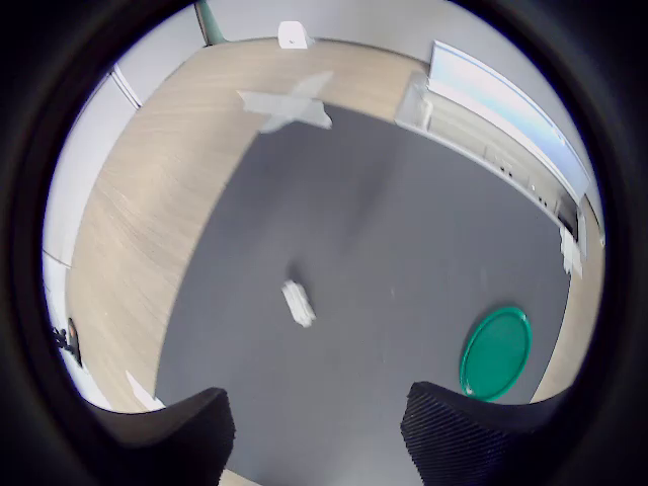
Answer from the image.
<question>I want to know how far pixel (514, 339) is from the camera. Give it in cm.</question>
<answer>17.9 centimeters.</answer>
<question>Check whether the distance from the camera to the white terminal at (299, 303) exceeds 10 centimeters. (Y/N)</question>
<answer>Y.</answer>
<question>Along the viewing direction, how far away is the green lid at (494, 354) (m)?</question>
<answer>0.180 meters.</answer>
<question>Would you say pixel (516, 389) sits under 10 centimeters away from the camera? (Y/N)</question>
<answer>N.</answer>
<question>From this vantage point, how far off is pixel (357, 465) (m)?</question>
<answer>0.170 meters.</answer>
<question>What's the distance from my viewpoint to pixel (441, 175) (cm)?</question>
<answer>22.1 centimeters.</answer>
